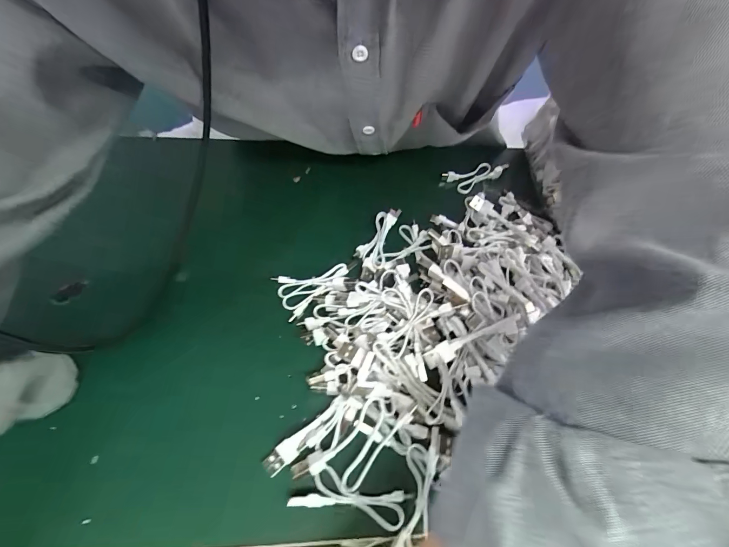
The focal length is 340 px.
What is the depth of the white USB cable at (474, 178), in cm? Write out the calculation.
Endpoints: (439, 184), (508, 167)
Physical span ≈ 8.4 cm
Span in pixels = √((508 - 439)² + (184 - 167)²) = 71 px
Distance = focal length × physical span / span in pixels = 340 × 8.4 / 71 = 40.2 cm
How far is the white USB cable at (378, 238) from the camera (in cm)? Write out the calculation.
Endpoints: (382, 211), (363, 272)
Physical span ≈ 6.3 cm
Span in pixels = √((382 - 363)² + (272 - 211)²) = 64 px
Distance = focal length × physical span / span in pixels = 340 × 6.3 / 64 = 33.5 cm
